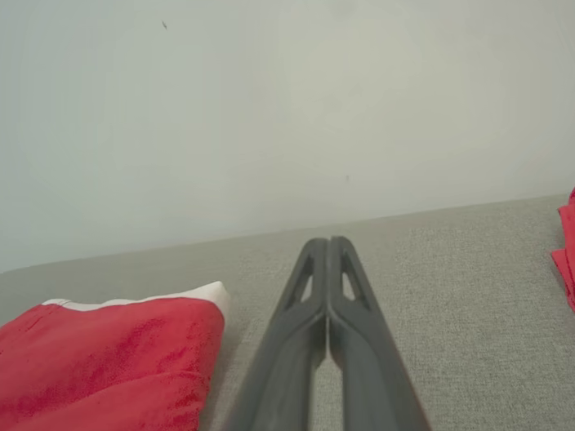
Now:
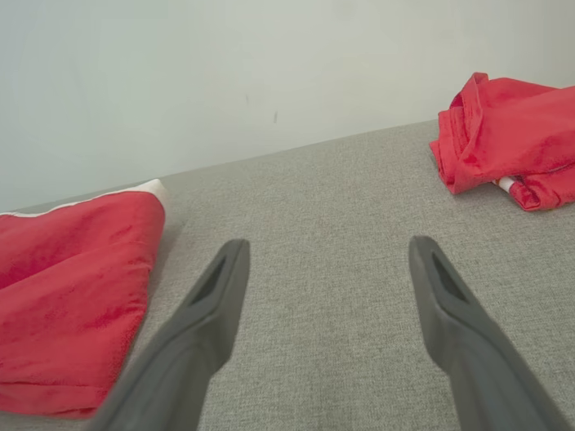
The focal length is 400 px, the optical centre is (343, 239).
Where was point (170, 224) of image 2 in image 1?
[229, 330]
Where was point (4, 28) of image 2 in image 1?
[85, 80]
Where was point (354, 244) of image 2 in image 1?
[461, 408]
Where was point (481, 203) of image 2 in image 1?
out of view
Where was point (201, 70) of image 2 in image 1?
[275, 128]
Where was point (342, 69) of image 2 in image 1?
[427, 132]
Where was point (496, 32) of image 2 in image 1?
out of view
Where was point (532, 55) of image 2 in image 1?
out of view
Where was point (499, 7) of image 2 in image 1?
out of view
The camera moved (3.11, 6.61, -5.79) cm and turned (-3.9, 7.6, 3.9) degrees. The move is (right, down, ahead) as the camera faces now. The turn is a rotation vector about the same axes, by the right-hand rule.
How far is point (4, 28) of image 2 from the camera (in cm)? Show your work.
In image 1: (85, 80)
Lens distortion: too large to triangulate
Depth by eye ≈ 55.2 cm
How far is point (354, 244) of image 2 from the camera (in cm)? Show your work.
In image 1: (461, 408)
Lens distortion: small
With the camera's turn undone = (461, 408) rotated by (3.9, -7.6, -3.9) degrees = (413, 366)
Disparity in y = 366 - 244 = 122 px
Pixels from centre = 366 - 239 = 127 px
Depth = (focal length × move down - pixels from centre × move ahead) / disparity = (400 × 6.61 - 127 × (-5.79)) / 122 = (2644 - (-735.33)) / 122 = 3379.33 / 122 = 27.7 cm
